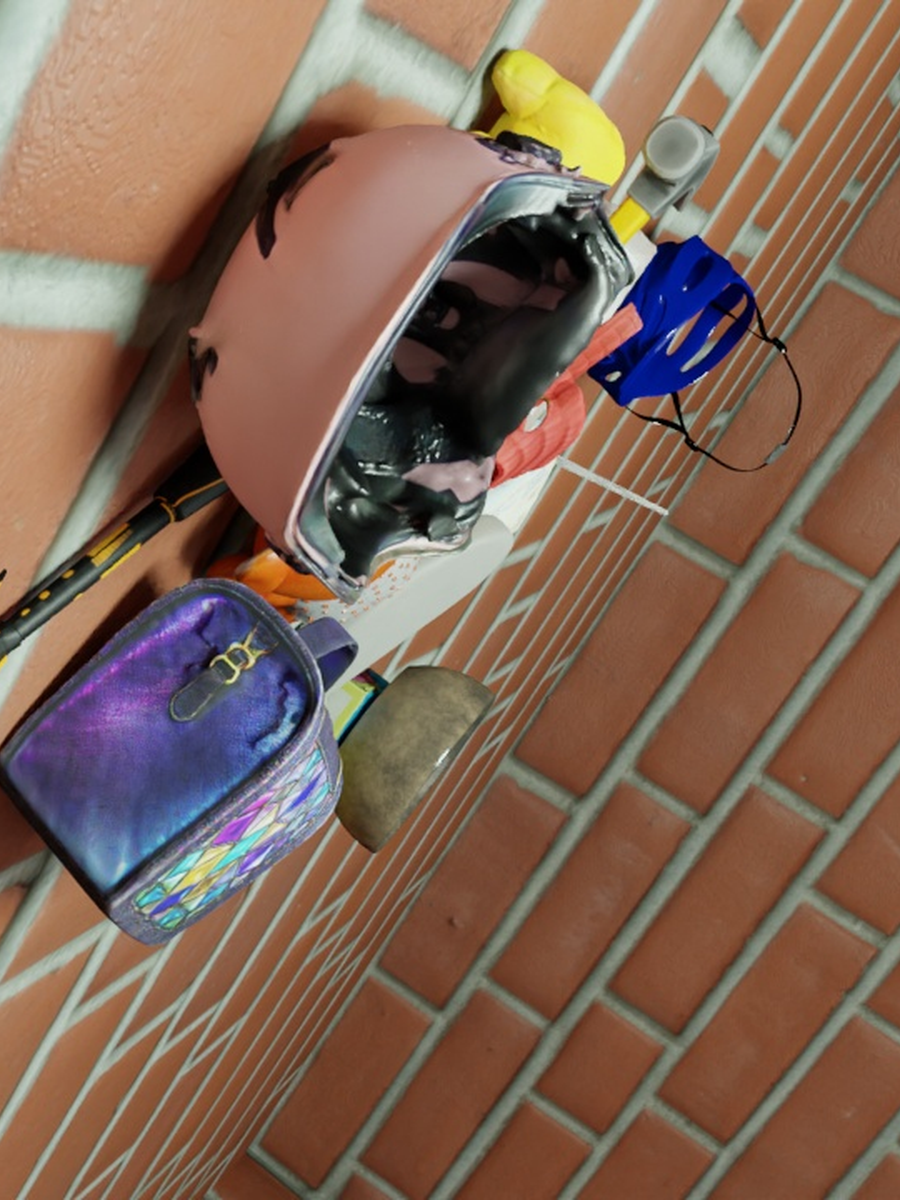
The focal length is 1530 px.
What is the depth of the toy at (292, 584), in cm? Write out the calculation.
Opposite edges: (236, 537), (407, 578)
Physical size ≈ 10.9 cm
Size in the image = √((407 - 236)² + (578 - 537)²) = 176 px
Depth = focal length · physical size / size in the image = 1530 · 10.9 / 176 = 94.8 cm
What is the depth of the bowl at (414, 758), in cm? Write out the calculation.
Opposite edges: (472, 677), (352, 838)
Physical size ≈ 16.2 cm
Size in the image = √((472 - 352)² + (838 - 677)²) = 201 px
Depth = focal length · physical size / size in the image = 1530 · 16.2 / 201 = 123.3 cm
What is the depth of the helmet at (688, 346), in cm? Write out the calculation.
Opposite edges: (623, 301), (802, 411)
Physical size ≈ 19.0 cm
Size in the image = √((802 - 623)² + (411 - 301)²) = 210 px
Depth = focal length · physical size / size in the image = 1530 · 19.0 / 210 = 138.4 cm
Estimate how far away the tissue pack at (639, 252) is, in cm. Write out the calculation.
Opposite edges: (631, 189), (533, 429)
Physical size ≈ 20.2 cm
Size in the image = √((631 - 533)² + (429 - 189)²) = 259 px
Depth = focal length · physical size / size in the image = 1530 · 20.2 / 259 = 119.3 cm
